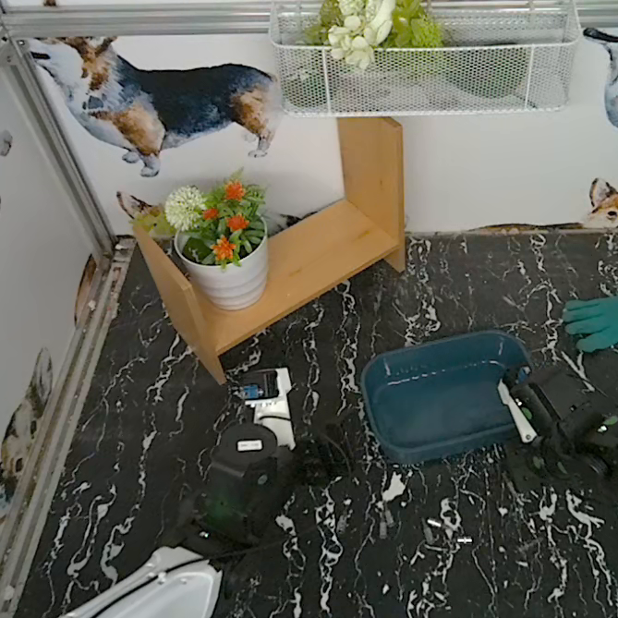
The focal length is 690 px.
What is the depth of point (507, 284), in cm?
117.8
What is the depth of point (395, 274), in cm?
118.9
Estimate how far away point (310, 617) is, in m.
0.832
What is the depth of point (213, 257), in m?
0.946
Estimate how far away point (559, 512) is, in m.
0.914
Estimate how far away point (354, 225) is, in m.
1.172
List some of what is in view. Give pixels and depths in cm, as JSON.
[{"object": "wooden shelf", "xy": [320, 248], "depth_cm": 116.2}, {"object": "white pot with flowers", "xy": [220, 232], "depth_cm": 94.4}]
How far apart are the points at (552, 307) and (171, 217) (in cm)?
61.1
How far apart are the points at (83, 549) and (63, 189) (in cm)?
57.8
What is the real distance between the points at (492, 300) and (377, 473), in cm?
36.3
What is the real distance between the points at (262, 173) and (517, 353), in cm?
52.6
